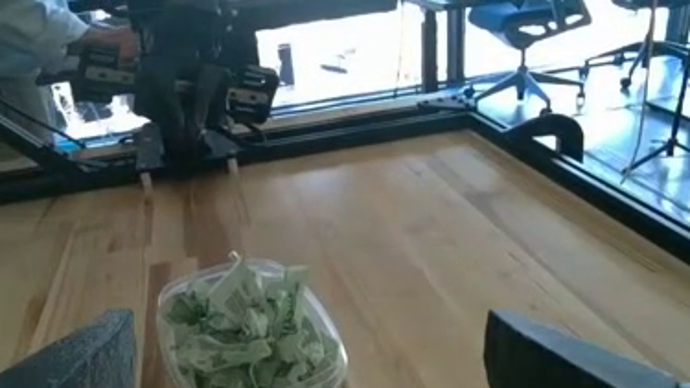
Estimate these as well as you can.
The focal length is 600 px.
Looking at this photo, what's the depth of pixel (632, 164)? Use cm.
I'd say 287.4 cm.
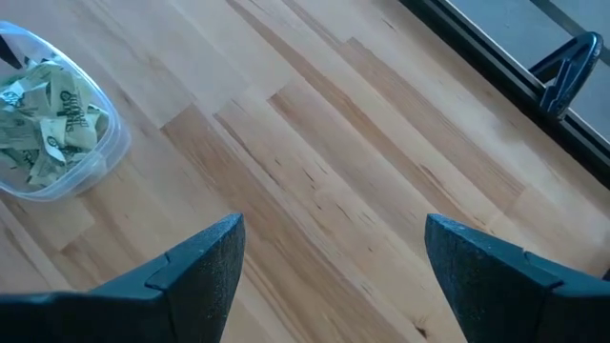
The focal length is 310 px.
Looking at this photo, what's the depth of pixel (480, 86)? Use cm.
I'd say 31.5 cm.
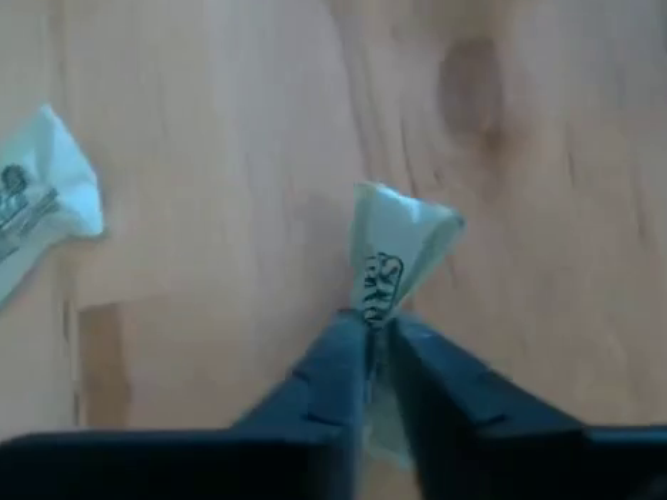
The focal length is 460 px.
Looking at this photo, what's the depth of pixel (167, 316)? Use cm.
I'd say 10.8 cm.
